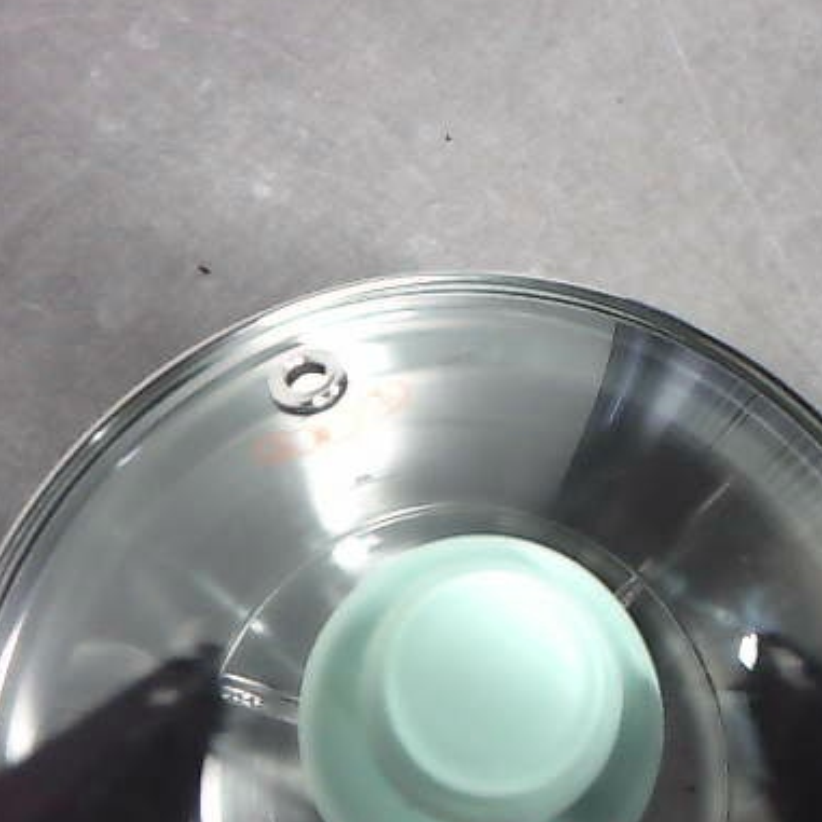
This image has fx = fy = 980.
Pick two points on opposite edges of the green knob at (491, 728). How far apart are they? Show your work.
Actual size ≈ 4.8 cm
Edges: (298, 728), (663, 728)
Size in pixels = 663 − 298 = 365 px
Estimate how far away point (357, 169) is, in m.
0.361
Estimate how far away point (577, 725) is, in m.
0.112
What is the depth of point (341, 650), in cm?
12.7
